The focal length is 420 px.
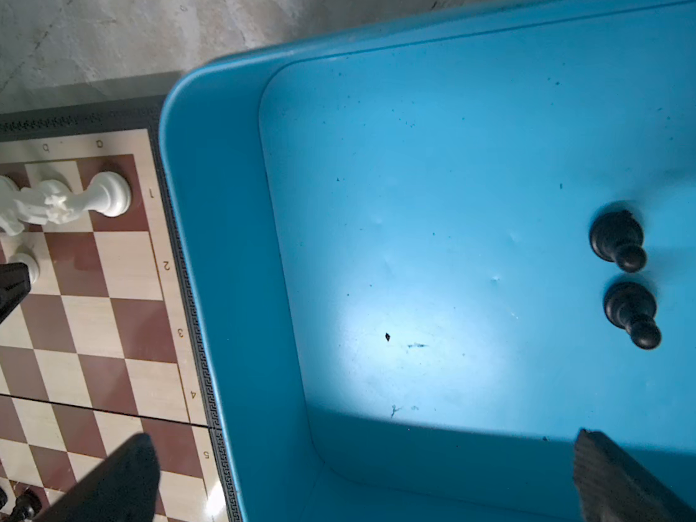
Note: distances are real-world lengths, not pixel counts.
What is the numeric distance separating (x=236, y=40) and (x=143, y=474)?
13.8cm

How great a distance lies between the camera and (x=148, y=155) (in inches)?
6.86

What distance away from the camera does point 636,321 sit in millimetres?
131

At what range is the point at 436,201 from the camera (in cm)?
15.4

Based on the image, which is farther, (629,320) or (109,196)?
(109,196)

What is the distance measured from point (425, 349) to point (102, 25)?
7.40 inches

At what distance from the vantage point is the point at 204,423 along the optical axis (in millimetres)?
217

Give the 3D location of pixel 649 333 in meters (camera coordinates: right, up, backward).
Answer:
(0.091, -0.020, -0.126)

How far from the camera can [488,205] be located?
0.149 meters

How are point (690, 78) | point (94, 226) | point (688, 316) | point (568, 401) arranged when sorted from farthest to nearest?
point (94, 226) → point (568, 401) → point (688, 316) → point (690, 78)

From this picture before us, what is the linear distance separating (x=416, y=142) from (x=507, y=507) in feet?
0.506

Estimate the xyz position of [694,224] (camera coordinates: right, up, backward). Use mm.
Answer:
(111, 11, -131)

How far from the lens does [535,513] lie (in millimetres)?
190

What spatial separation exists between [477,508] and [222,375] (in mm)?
131

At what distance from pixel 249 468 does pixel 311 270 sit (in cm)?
7.2

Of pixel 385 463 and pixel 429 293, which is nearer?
pixel 429 293

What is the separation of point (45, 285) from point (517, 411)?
0.753 ft

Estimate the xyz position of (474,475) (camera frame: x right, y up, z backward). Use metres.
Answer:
(0.056, -0.087, -0.193)

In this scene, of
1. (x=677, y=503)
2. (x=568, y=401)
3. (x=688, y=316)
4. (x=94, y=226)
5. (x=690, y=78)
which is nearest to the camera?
(x=677, y=503)

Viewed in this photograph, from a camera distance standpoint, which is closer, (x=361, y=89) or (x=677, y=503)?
(x=677, y=503)

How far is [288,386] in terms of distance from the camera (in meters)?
0.191

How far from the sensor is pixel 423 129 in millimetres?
146

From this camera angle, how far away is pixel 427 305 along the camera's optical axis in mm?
171
